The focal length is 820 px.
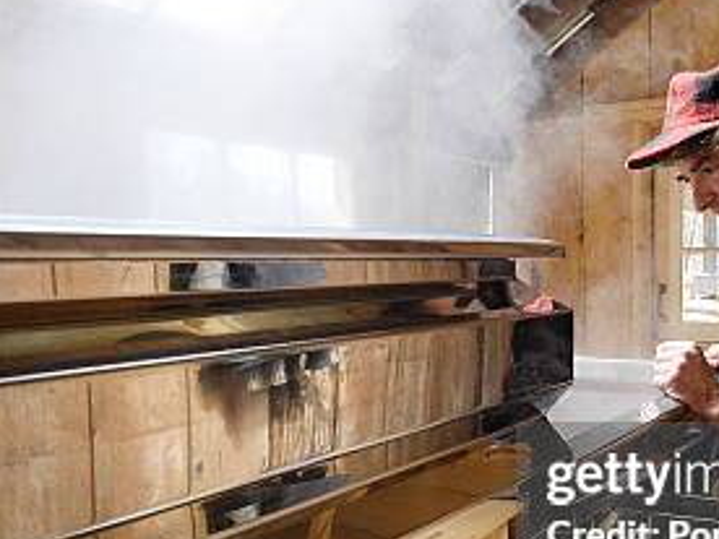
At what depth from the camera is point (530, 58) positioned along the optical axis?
3895 millimetres

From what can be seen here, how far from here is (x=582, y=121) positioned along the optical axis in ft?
14.0

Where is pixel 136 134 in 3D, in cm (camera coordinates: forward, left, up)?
(269, 71, 43)

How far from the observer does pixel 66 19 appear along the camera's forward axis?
8.03 ft

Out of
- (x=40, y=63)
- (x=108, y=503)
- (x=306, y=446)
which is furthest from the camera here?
(x=40, y=63)

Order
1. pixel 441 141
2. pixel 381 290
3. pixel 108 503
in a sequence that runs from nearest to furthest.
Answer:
pixel 108 503 → pixel 381 290 → pixel 441 141

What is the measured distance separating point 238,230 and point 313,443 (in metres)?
0.21

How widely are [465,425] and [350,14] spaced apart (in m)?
2.39

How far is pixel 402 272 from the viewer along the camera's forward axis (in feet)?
3.06

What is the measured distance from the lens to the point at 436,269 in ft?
3.28

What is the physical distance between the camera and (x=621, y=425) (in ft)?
4.11

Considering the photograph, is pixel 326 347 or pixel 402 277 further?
pixel 402 277

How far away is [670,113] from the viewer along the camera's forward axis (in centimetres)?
159

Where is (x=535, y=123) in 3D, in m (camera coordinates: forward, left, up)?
(4.31, -0.92, 0.75)

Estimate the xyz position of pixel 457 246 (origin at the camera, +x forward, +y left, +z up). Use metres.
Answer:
(1.04, -0.12, 0.03)

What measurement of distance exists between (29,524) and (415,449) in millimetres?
474

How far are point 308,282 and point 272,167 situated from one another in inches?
103

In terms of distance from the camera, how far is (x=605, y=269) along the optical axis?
165 inches

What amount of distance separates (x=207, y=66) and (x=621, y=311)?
2417mm

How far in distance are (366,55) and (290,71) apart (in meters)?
0.36

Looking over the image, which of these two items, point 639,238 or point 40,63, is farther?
point 639,238

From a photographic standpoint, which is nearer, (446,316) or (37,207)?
(446,316)

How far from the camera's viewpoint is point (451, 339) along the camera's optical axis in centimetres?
97
